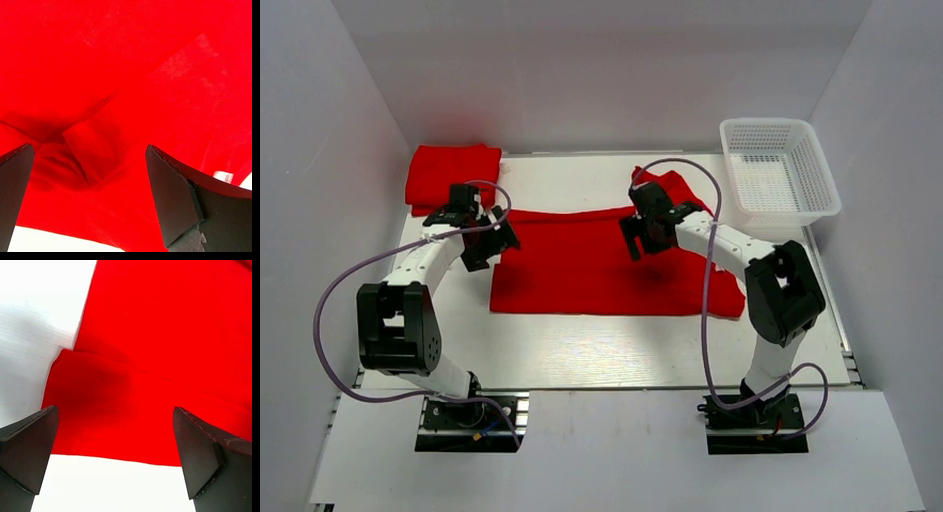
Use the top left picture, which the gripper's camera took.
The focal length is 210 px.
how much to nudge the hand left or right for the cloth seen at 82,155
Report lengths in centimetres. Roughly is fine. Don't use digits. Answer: left: one centimetre
